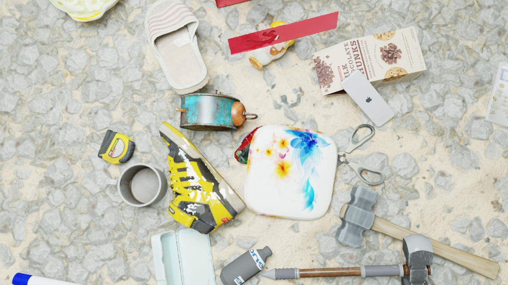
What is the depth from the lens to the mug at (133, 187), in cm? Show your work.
Edge pixels: (121, 198), (163, 172)
True size across the view ~ 9.8 cm
Apparent size = sqrt((163 - 121)**2 + (198 - 172)**2) = 49 px
Focal length ~ 360 px
Depth = focal length * true size / apparent size = 360 * 9.8 / 49 = 72.0 cm
